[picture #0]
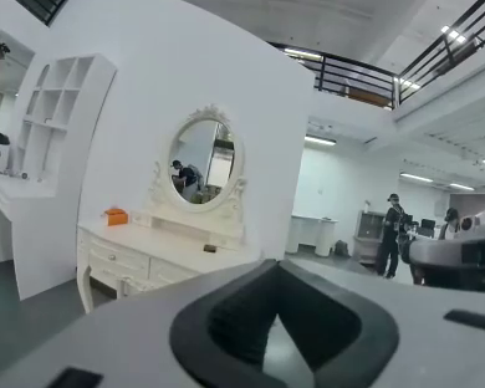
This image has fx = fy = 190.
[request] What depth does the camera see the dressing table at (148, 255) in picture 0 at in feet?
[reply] 2.8
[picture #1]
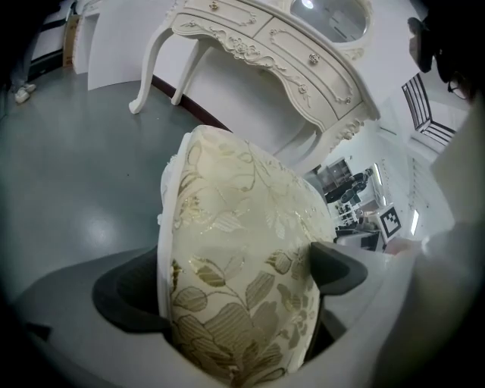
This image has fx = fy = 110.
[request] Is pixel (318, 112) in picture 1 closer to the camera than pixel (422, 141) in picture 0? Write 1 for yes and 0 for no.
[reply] 1
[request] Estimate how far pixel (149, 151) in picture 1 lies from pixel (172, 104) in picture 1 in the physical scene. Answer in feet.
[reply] 2.1
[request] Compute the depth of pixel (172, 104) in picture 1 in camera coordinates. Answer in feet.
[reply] 2.5
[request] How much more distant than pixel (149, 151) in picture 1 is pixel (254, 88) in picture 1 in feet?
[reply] 0.5
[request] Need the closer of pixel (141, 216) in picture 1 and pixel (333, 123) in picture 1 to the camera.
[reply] pixel (333, 123) in picture 1
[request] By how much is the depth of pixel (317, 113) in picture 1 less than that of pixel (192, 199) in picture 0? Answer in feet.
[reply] 3.3
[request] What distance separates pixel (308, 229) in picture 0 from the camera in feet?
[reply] 12.4
